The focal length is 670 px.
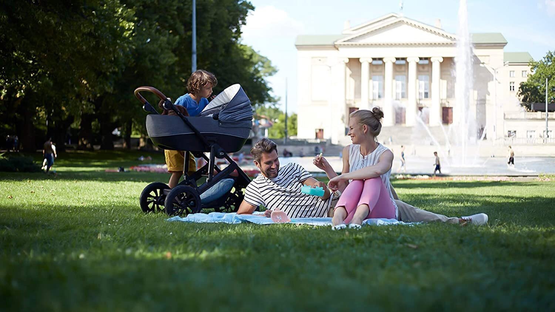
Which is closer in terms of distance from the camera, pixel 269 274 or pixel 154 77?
pixel 269 274

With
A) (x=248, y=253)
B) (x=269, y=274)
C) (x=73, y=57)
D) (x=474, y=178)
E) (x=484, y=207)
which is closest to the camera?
(x=269, y=274)

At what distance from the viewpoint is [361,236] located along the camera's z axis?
17.6 feet

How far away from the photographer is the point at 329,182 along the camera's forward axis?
22.3ft

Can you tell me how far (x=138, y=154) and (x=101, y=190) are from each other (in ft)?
127

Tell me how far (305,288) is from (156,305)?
0.79 metres

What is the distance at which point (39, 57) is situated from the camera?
18734mm

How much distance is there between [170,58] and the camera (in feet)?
98.3

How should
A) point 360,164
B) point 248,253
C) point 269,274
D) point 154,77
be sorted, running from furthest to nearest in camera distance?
point 154,77
point 360,164
point 248,253
point 269,274

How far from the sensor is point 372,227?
5.99 meters

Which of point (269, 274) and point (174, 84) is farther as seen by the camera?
point (174, 84)

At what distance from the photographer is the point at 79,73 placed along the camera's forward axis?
779 inches

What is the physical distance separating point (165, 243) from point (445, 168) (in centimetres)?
2790

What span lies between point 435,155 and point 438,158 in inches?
13.0

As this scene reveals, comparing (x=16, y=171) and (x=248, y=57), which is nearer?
(x=16, y=171)

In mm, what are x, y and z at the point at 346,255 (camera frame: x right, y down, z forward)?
(464, 667, 4457)

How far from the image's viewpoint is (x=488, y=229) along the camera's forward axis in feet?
20.0

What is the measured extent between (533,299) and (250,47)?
233ft

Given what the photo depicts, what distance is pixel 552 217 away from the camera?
806cm

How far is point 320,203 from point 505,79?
245 feet

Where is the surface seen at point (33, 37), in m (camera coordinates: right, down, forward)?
(-6.29, -3.06, 17.14)

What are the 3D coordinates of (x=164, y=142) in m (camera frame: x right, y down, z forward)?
(-1.30, -0.16, 7.66)

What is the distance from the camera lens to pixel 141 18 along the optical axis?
3116cm
